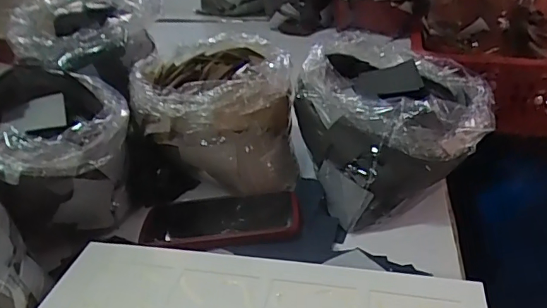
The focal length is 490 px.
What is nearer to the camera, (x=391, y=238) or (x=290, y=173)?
(x=391, y=238)

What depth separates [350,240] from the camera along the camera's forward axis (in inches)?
20.41

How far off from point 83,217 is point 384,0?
2.598 feet

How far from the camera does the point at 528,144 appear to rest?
0.994 m

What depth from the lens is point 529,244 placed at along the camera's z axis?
3.650ft

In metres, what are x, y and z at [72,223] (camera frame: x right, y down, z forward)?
(-0.211, 0.073, 0.511)

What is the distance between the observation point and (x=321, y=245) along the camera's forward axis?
519mm

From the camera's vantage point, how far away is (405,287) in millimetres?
401

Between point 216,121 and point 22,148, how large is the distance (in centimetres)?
20.5

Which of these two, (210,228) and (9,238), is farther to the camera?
(210,228)

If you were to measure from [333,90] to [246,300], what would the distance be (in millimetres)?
259

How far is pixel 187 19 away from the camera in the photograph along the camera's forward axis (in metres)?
1.460

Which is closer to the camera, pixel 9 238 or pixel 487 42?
pixel 9 238

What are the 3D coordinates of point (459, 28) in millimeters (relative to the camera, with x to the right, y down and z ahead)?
(364, -245, 980)

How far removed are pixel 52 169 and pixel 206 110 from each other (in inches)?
6.96

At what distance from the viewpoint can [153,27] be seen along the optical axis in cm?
154.7

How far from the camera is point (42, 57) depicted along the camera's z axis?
2.190ft

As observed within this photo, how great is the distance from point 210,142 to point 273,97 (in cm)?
9.1

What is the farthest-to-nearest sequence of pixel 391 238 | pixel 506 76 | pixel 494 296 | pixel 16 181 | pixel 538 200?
1. pixel 494 296
2. pixel 538 200
3. pixel 506 76
4. pixel 391 238
5. pixel 16 181

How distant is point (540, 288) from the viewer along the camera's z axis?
1198 mm

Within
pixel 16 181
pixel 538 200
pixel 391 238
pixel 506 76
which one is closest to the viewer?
pixel 16 181

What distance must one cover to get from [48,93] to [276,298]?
1.149ft

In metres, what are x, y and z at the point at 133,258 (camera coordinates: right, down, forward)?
(-0.129, 0.097, 0.451)
